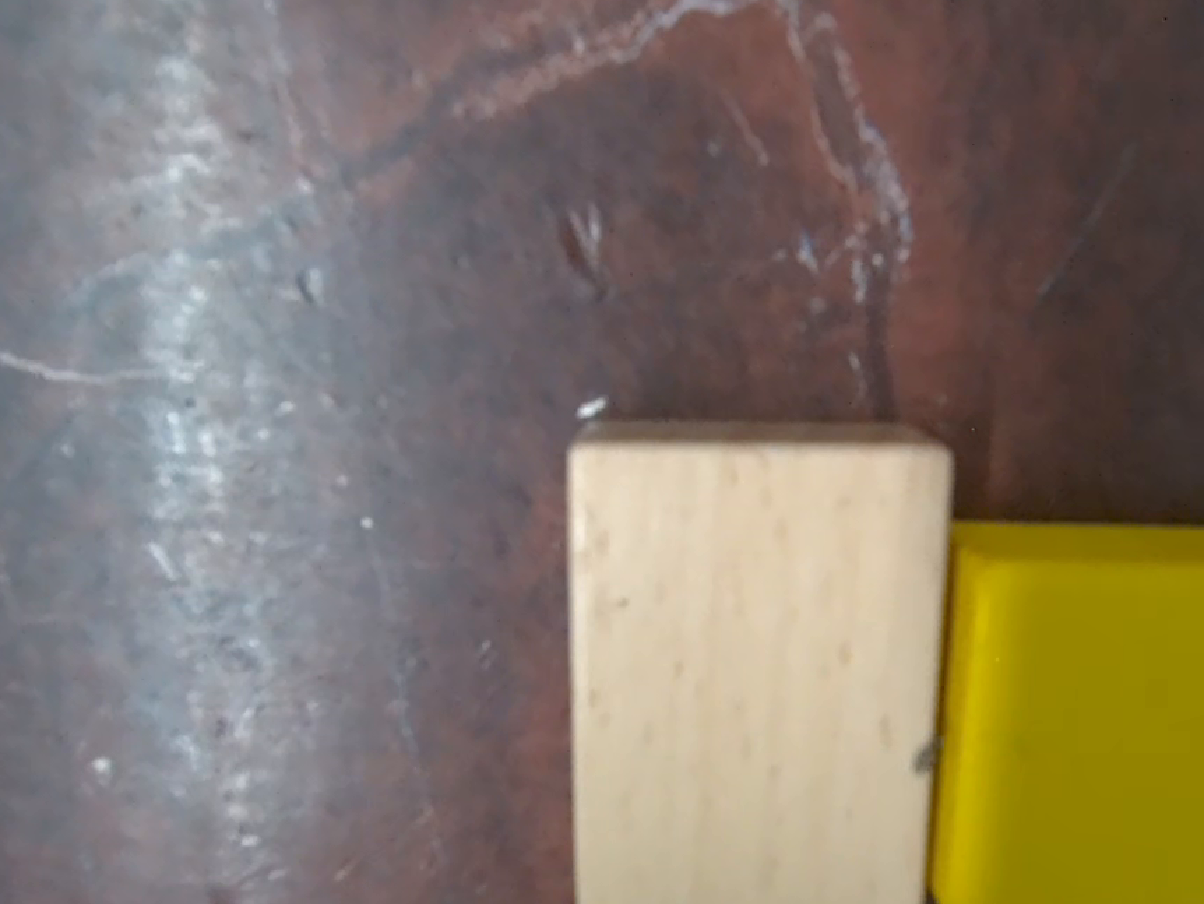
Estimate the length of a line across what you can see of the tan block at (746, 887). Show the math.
Actual size ≈ 2.9 cm
Edges: (576, 887), (923, 887)
Size in pixels = 923 − 576 = 347 px
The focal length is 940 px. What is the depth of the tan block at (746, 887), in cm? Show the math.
Depth = focal length × actual size / size in pixels = 940 × 2.9 / 347 = 7.9 cm
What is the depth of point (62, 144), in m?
0.076
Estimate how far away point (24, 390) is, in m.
0.080
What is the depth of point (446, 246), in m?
0.080
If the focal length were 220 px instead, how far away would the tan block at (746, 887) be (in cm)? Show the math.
Depth = focal length × actual size / size in pixels = 220 × 2.9 / 347 = 1.8 cm
